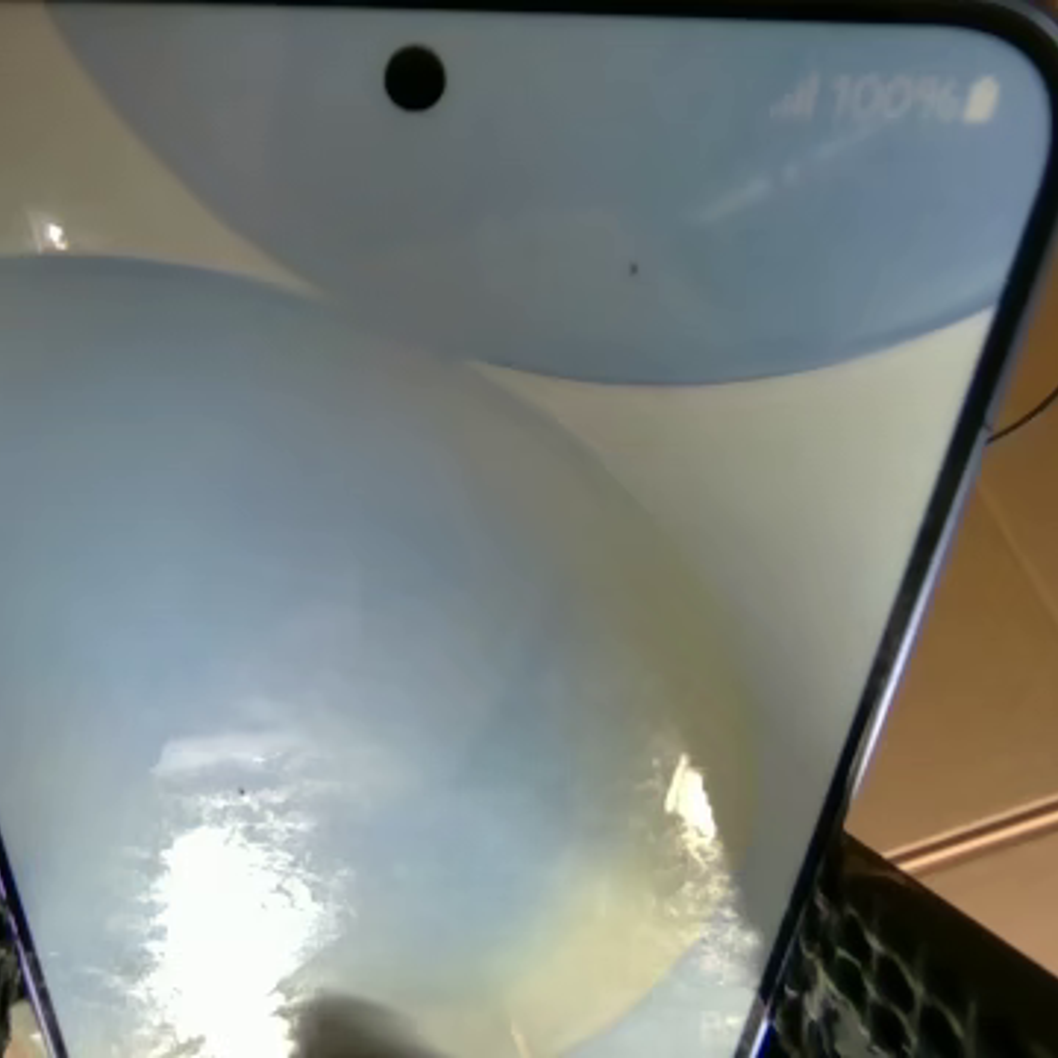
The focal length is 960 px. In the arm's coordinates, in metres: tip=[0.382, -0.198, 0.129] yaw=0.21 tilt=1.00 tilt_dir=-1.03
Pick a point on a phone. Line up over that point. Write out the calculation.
Phone: pixel (421, 336)
Where the gripper would land: (410, 868)
Gap right in the image ≈ 0.018 m
Gap up in the image ≈ 0.041 m
Image right, in the arm's axes = (cos(yaw), sin(yaw)) = (cos(0.21), sin(0.21)) = (0.978, 0.208)
Image up, in the arm's axes = (-sin(yaw), cos(yaw)) = (-0.208, 0.978)
Move = gap right * image right + gap up * image up = 0.018 * (0.978, 0.208) + 0.041 * (-0.208, 0.978) = (0.009, 0.044) m
New position = tip + move = (0.382, -0.198) + (0.009, 0.044) = (0.391, -0.154) m
Distance to move = sqrt(0.009^2 + 0.044^2) = 0.045 m
Already lined up (within 0.02 m)? 0.045 >= 0.02, so no
